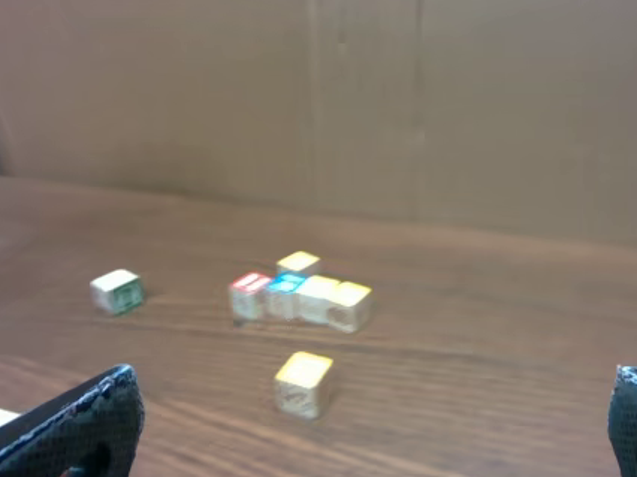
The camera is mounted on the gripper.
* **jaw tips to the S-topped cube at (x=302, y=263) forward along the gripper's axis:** 35.1 centimeters
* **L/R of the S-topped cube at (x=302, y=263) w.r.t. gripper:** left
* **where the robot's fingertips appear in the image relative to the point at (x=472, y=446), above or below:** above
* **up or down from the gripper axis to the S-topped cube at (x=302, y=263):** down
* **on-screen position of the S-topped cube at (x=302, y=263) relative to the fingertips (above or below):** above
